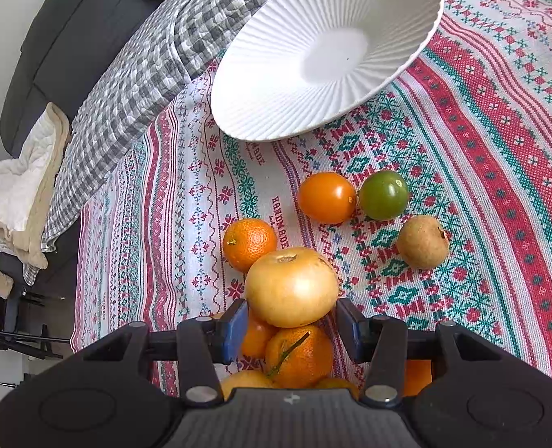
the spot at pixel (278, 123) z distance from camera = 20 cm
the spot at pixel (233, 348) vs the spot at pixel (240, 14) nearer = The spot at pixel (233, 348)
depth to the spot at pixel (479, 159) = 13 cm
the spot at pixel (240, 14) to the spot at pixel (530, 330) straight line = 40 cm
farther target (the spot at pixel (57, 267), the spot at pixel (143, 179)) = The spot at pixel (57, 267)
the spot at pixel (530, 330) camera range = 9 cm
